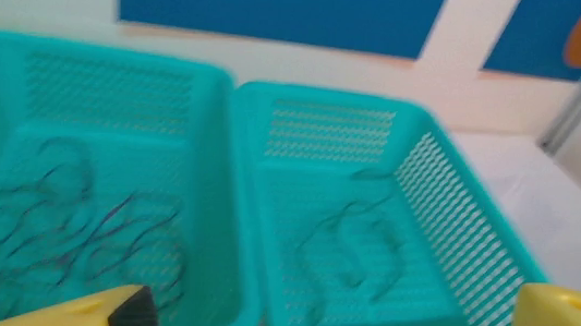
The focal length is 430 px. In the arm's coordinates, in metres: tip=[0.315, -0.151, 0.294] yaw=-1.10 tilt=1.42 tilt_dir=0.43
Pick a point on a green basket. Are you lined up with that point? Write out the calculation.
Green basket: pixel (397, 267)
Spot straight below the gripper: below the image
Gap right in the image: about 0.159 m
Gap up in the image: about 0.262 m
Image right, in the arm's axes = (cos(yaw), sin(yaw)) = (cos(-1.10), sin(-1.10)) = (0.454, -0.891)
Image up, in the arm's axes = (-sin(yaw), cos(yaw)) = (0.891, 0.454)
Move = gap right * image right + gap up * image up = 0.159 * (0.454, -0.891) + 0.262 * (0.891, 0.454) = (0.306, -0.023) m
Target = tip + move = (0.315, -0.151) + (0.306, -0.023) = (0.621, -0.174) m
Length of the move = sqrt(0.306^2 + (-0.023)^2) = 0.307 m
Lined up (within 0.02 m)? 0.307 >= 0.02, so no
